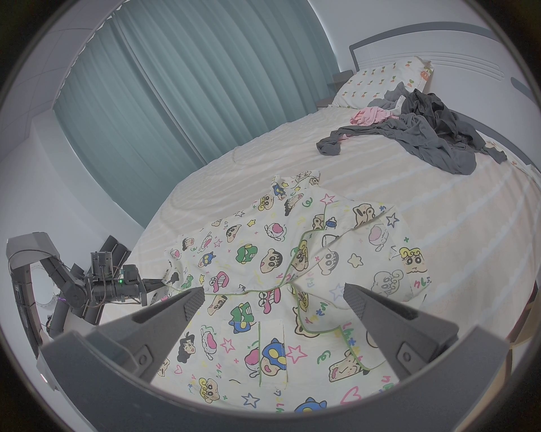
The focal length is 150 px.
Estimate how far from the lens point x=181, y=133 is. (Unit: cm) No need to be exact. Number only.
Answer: 123
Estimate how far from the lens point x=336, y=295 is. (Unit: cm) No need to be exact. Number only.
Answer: 16
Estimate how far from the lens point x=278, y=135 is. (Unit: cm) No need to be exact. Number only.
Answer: 87
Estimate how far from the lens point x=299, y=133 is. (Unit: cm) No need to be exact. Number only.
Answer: 72
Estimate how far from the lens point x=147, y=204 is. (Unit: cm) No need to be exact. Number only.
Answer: 171
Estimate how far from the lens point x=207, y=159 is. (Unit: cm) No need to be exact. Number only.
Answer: 145
